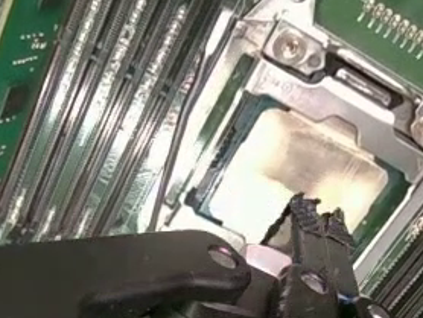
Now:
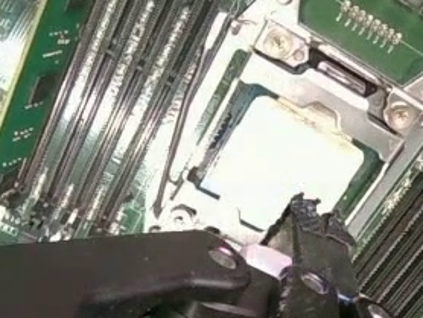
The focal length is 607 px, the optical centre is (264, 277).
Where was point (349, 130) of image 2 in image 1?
[371, 147]
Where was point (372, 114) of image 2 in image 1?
[397, 129]
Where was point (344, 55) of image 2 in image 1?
[366, 61]
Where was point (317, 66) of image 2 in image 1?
[335, 73]
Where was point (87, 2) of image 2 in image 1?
out of view
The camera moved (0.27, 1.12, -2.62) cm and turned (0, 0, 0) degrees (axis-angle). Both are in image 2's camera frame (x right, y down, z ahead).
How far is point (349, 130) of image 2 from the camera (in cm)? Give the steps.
Same point in image 1: (371, 147)
Lens distortion: small
Corrected for the turn = (371, 147) rotated by (0, 0, 0) degrees = (371, 147)
Parallax in x = 371 - 349 = 22 px
Pixels from centre = 371 - 264 = 107 px
Depth = (focal length · move right - pixels from centre · move ahead) / parallax = (607 · 0.27 - 107 · (-2.62)) / 22 = (163.89 - (-280.34)) / 22 = 444.23 / 22 = 20.2 cm
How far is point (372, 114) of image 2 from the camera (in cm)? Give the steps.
Same point in image 1: (397, 129)
Lens distortion: small
Corrected for the turn = (397, 129) rotated by (0, 0, 0) degrees = (397, 129)
Parallax in x = 397 - 372 = 25 px
Pixels from centre = 397 - 264 = 133 px
Depth = (focal length · move right - pixels from centre · move ahead) / parallax = (607 · 0.27 - 133 · (-2.62)) / 25 = (163.89 - (-348.46)) / 25 = 512.35 / 25 = 20.5 cm
